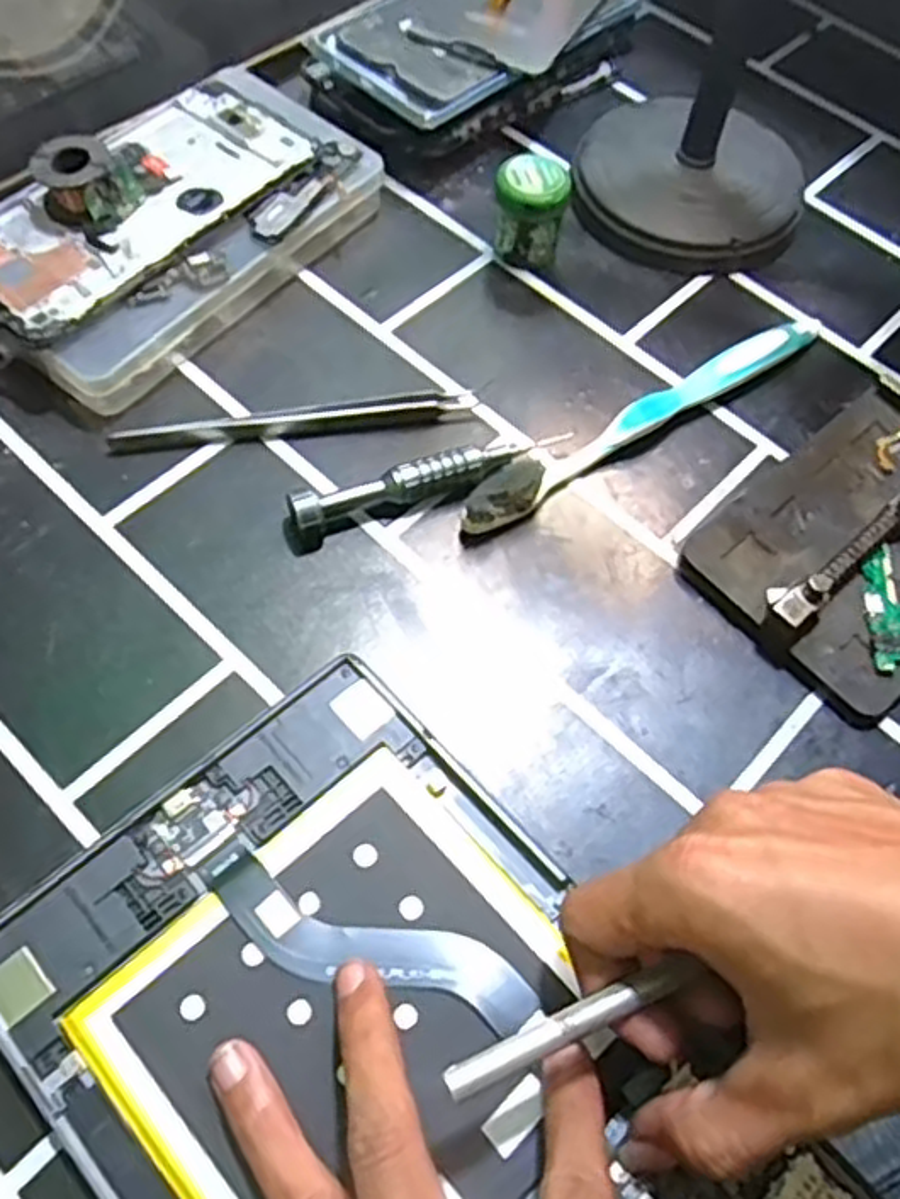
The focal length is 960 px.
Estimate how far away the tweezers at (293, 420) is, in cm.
37.4
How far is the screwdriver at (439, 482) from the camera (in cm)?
35.9
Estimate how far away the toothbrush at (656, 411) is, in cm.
37.9
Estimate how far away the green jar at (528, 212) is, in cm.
41.3
